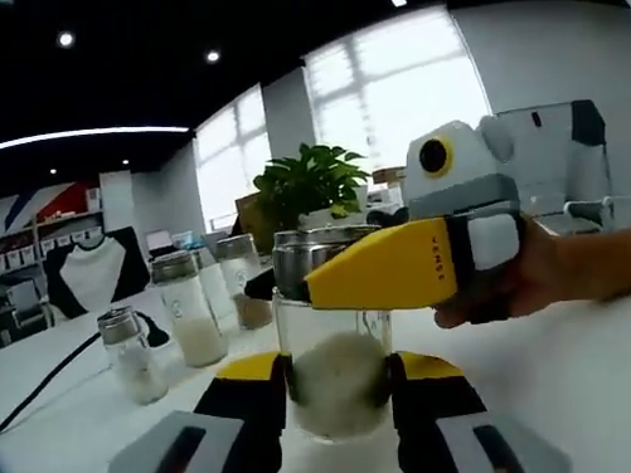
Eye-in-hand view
<question>Find the distance between the spot at pixel column 430, row 351 and the camera.</question>
<answer>0.2 meters.</answer>
<question>how far is the spot at pixel column 518, row 111 from the spot at pixel column 216, row 283 in real life</question>
<answer>2.2 meters.</answer>
<question>I need to know which is nearer the camera, the spot at pixel column 221, row 147 or the spot at pixel column 522, row 126.</question>
<answer>The spot at pixel column 522, row 126.</answer>
